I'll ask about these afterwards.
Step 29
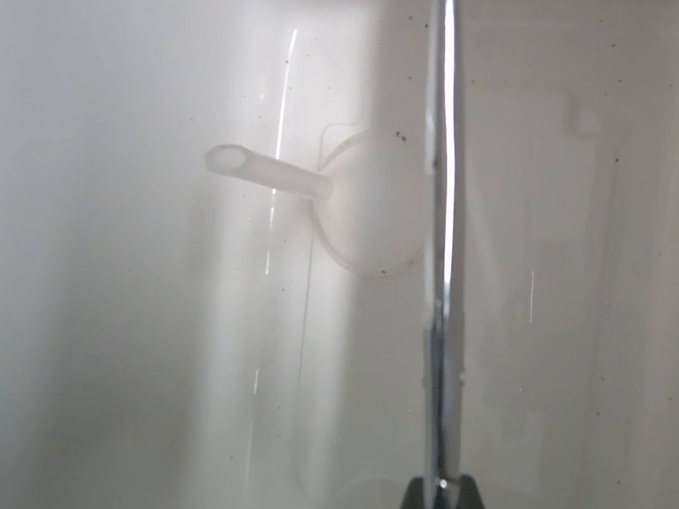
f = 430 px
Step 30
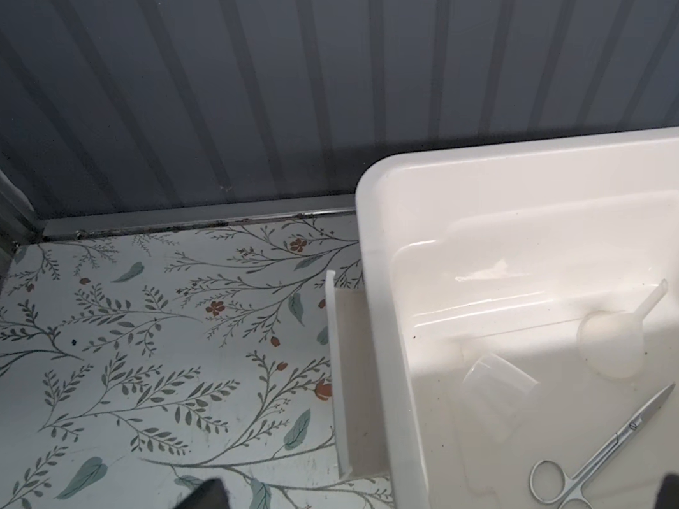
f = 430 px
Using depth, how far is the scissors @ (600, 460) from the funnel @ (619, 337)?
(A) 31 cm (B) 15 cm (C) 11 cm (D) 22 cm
(C) 11 cm

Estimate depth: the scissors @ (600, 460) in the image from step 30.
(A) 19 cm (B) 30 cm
(B) 30 cm

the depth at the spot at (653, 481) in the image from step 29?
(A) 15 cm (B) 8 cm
(A) 15 cm

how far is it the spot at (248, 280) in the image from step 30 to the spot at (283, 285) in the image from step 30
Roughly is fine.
3 cm

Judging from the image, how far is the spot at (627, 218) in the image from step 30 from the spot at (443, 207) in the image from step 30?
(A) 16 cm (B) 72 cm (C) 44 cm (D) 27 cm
(A) 16 cm

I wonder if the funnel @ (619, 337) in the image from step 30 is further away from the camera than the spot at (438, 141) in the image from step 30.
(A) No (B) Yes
(A) No

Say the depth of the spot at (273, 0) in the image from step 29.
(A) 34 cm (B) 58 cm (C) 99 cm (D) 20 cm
(D) 20 cm

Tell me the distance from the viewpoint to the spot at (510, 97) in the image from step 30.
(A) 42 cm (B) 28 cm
(A) 42 cm

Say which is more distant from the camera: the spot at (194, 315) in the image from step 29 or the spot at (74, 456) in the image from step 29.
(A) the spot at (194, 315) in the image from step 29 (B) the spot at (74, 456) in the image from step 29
(A) the spot at (194, 315) in the image from step 29

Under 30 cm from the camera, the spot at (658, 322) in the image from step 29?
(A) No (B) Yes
(B) Yes

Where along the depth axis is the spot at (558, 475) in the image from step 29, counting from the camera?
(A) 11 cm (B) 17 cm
(B) 17 cm

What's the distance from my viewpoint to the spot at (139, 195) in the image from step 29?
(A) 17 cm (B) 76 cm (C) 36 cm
(A) 17 cm

